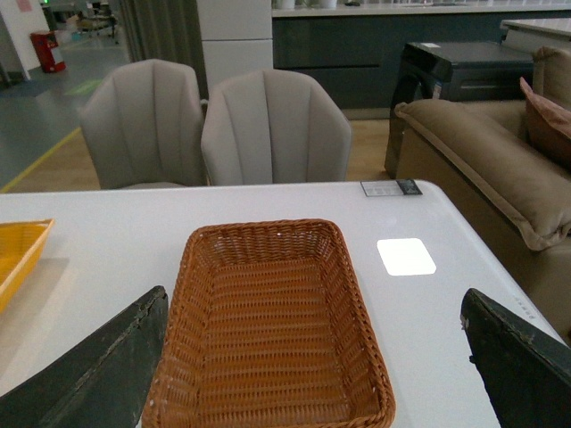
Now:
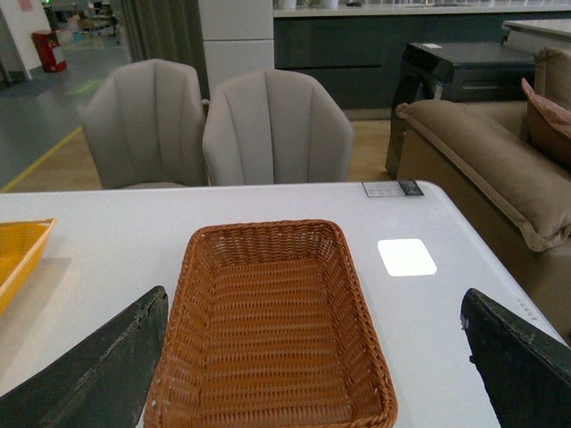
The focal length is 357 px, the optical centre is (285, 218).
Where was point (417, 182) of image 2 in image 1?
[416, 181]
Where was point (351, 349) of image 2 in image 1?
[349, 349]
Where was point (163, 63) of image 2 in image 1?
[162, 63]
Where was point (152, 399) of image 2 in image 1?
[150, 398]
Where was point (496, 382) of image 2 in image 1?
on the gripper
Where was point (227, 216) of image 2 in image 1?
[225, 216]
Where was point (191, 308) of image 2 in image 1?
[189, 308]
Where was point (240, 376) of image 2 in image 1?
[238, 376]
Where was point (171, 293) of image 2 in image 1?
[170, 293]
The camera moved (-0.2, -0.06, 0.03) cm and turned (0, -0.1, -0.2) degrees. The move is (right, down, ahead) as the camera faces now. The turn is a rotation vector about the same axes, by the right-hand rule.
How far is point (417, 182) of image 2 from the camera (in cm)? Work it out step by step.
Same point in image 1: (416, 181)
Lens distortion: small
Corrected for the turn = (416, 181) rotated by (0, 0.1, 0.2) degrees = (417, 181)
Shift in y = 181 - 182 = -1 px, too small to triangulate
Depth by eye ~ 87.6 cm
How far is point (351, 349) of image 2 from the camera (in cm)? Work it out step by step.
Same point in image 1: (349, 349)
Lens distortion: small
Corrected for the turn = (349, 349) rotated by (0, 0.1, 0.2) degrees = (349, 349)
Shift in x = 349 - 351 = -2 px, too small to triangulate
Depth by eye ~ 42.9 cm
